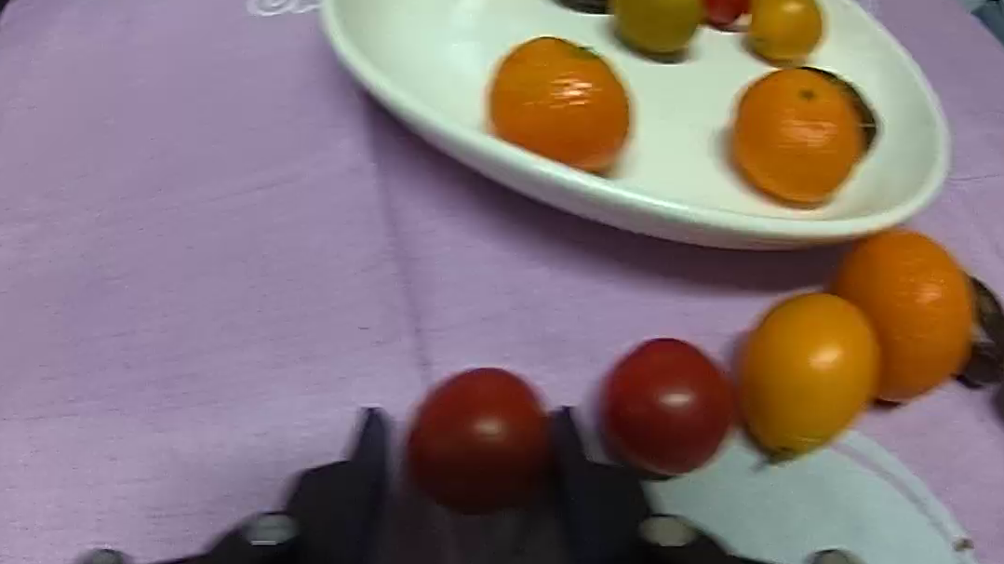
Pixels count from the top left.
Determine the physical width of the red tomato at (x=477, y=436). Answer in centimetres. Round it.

~3cm

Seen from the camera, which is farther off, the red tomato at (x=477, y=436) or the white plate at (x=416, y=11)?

The white plate

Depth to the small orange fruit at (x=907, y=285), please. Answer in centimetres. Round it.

~11cm

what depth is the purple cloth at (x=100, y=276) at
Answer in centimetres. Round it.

~15cm

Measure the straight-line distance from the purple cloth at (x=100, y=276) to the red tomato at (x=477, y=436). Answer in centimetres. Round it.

~12cm

